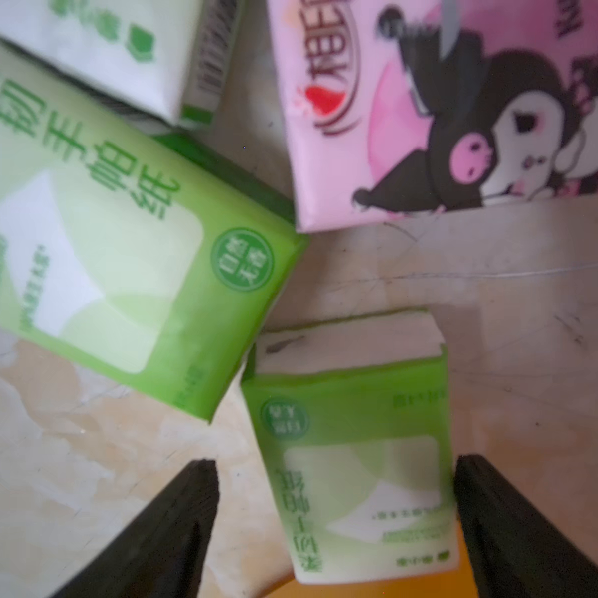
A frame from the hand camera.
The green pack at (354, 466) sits 1.4 centimetres from the gripper's fingertips.
